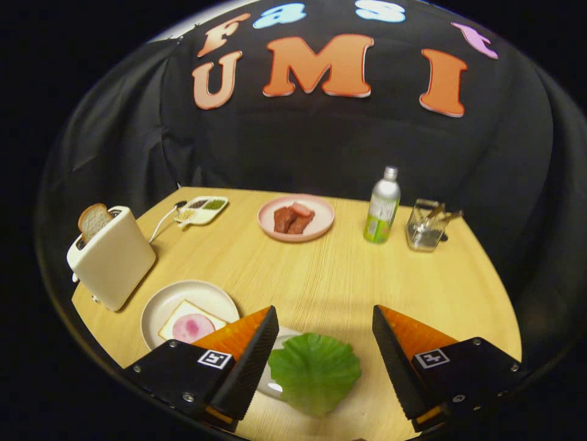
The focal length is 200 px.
Q: What's the difference between how far the bench at (328, 269) is and how far the lettuce leaf at (315, 371) is from the camera?
A: Roughly 18.9 centimeters.
Q: Find the distance between the spot at (273, 94) and the camera.
A: Roughly 58.5 centimeters.
Q: Depth-wise, which is further back, the white plate at (175, 300) or the spot at (189, 228)?
A: The spot at (189, 228).
Q: Measure how far the white plate at (175, 300) and the bench at (328, 269) are from each other.
A: Roughly 31.9 centimeters.
Q: what depth is the spot at (440, 300) at
A: Roughly 26.8 centimeters.
